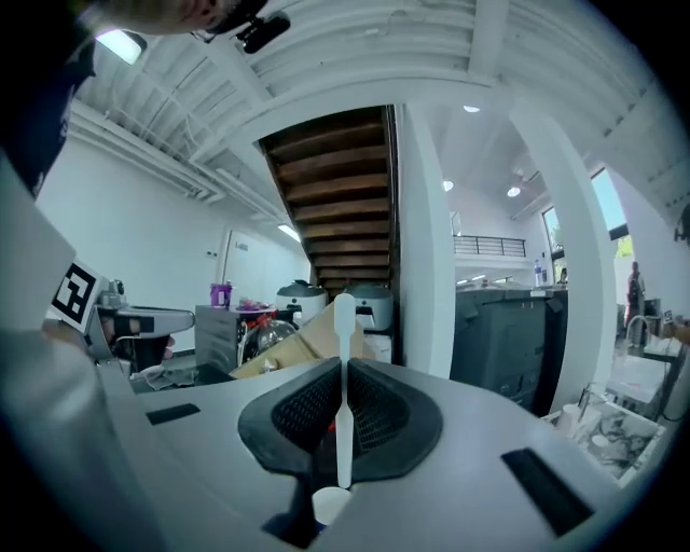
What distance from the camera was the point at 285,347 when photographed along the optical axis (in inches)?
20.24

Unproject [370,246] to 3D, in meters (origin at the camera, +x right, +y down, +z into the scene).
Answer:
(0.321, -0.406, 2.079)

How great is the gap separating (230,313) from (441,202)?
1.238 metres

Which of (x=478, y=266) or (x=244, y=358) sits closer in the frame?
(x=244, y=358)

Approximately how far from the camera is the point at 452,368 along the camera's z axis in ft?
2.307

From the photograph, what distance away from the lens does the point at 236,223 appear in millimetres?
2393

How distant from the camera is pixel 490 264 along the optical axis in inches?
178.04

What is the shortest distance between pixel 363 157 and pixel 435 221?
42.44 inches

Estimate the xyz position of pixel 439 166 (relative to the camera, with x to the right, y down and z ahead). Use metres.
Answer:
(0.484, -0.575, 0.677)

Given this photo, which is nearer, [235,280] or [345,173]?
[345,173]

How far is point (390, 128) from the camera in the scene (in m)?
1.072

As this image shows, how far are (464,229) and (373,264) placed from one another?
4478 millimetres

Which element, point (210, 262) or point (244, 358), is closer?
point (244, 358)

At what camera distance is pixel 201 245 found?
72.90 inches

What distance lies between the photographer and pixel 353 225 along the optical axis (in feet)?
6.344

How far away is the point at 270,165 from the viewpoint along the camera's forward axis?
4.584 ft

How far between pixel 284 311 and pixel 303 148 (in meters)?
1.554

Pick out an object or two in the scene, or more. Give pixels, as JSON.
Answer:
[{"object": "toothbrush", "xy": [343, 376]}]
